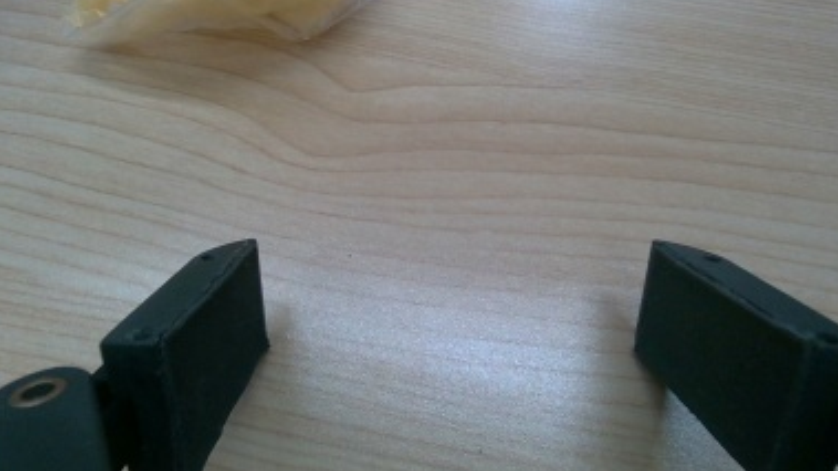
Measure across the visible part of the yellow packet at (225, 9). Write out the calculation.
Actual span ≈ 9.3 cm
Edge pixels: (71, 9), (354, 9)
Apparent span = 354 - 71 = 283 px
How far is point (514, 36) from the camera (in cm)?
14.9
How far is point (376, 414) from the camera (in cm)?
9.7
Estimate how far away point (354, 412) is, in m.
0.097
